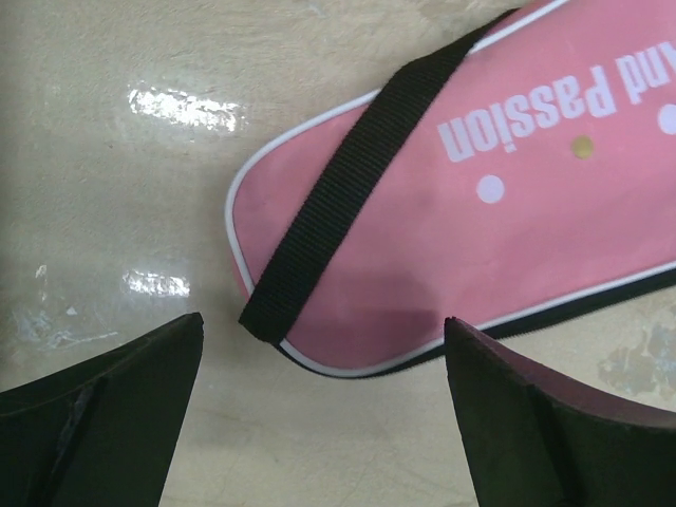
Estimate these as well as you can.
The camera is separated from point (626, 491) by 5.6 centimeters.
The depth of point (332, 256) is 16.5 centimeters.
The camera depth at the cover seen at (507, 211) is 16.6 centimeters.
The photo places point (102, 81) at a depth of 16.1 centimeters.
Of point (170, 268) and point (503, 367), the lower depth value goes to point (503, 367).
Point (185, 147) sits 16.9 centimeters from the camera.
